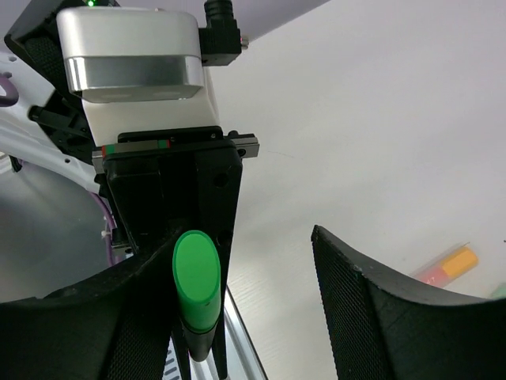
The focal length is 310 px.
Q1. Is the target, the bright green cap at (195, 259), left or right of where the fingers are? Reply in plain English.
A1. My answer: left.

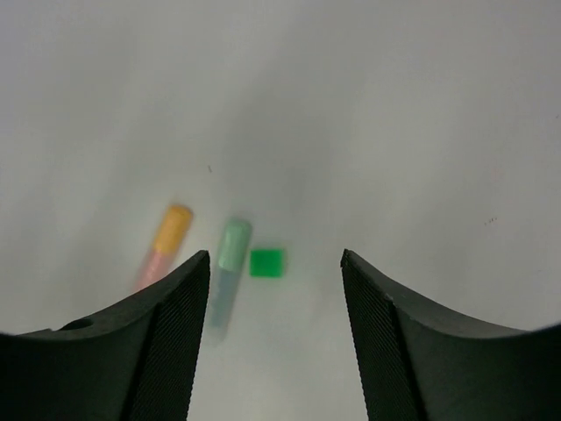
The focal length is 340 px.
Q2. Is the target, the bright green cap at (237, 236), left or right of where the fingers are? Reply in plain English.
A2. My answer: left.

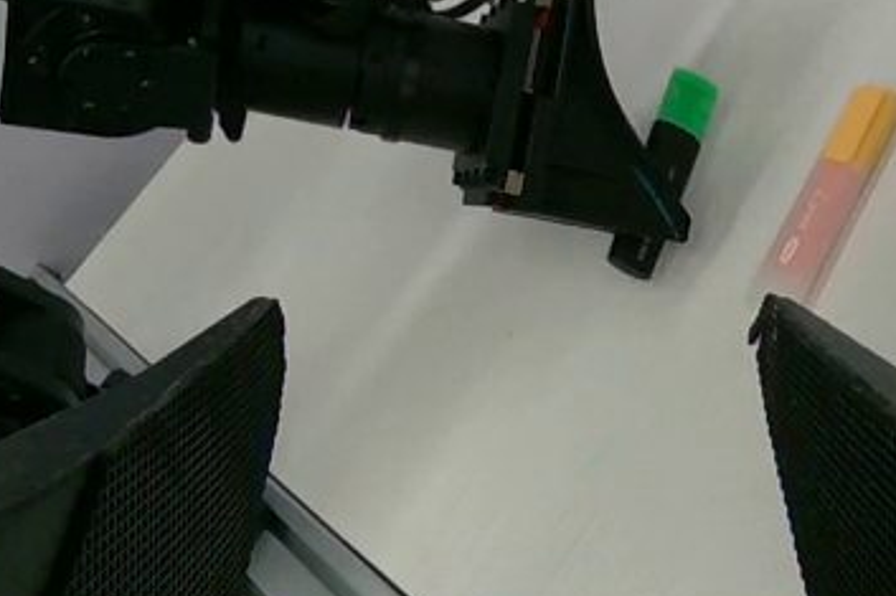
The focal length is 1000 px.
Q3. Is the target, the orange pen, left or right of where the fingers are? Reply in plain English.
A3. My answer: right.

